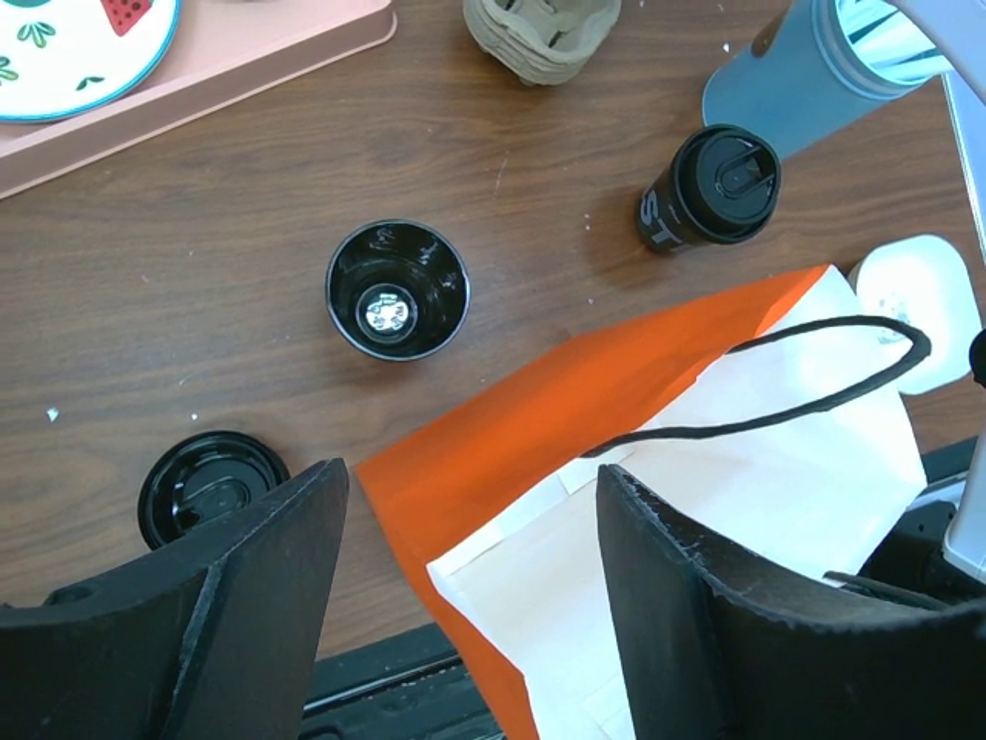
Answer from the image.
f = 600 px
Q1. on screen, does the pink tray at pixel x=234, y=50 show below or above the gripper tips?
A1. above

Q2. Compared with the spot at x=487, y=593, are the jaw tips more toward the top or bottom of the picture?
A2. top

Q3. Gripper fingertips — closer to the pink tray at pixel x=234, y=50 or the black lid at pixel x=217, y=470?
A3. black lid

